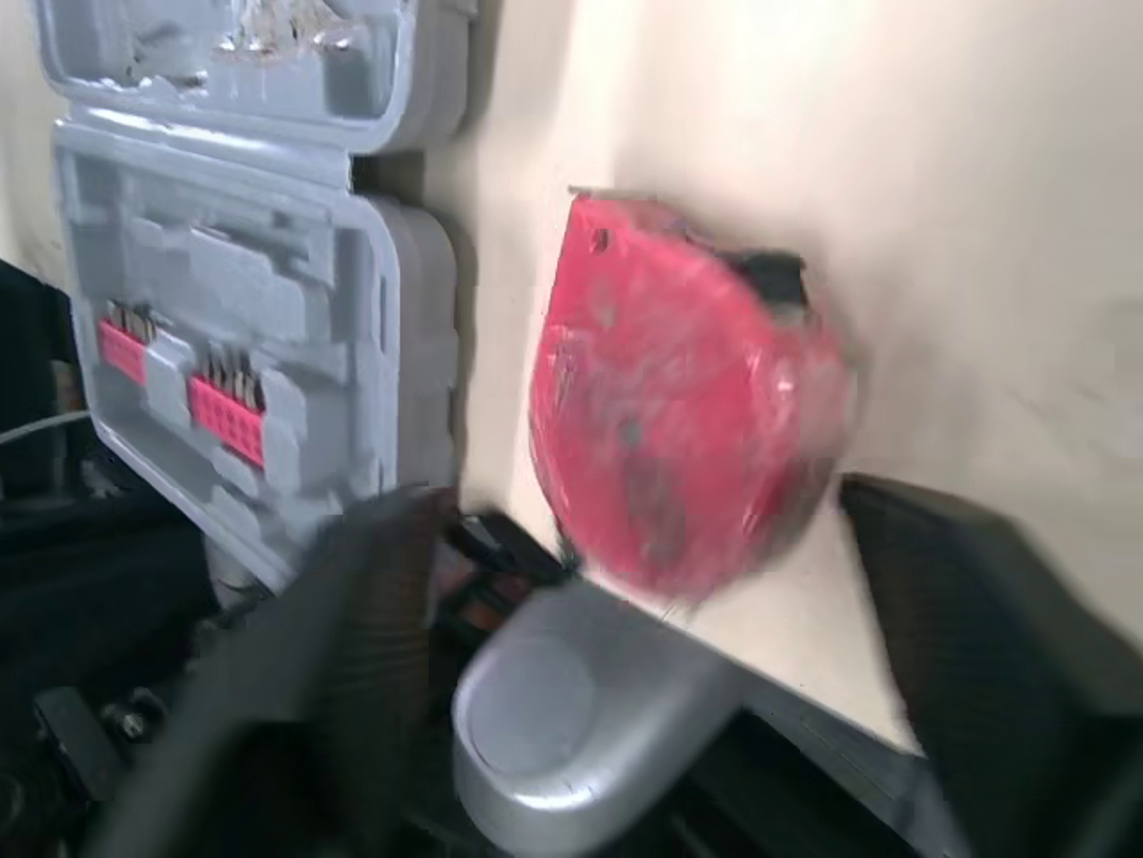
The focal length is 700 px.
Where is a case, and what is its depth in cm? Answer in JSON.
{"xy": [250, 270], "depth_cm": 19.0}
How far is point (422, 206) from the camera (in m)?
0.165
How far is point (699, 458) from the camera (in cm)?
10.1
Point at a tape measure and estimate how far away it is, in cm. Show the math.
Position in the image: (679, 429)
Edges: (646, 593), (727, 252)
Size in the image = sqrt((727 - 646)**2 + (593 - 252)**2) = 350 px
Actual size ~ 5.5 cm
Depth = focal length * actual size / size in the image = 700 * 5.5 / 350 = 11.0 cm
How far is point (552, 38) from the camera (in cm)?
13.1
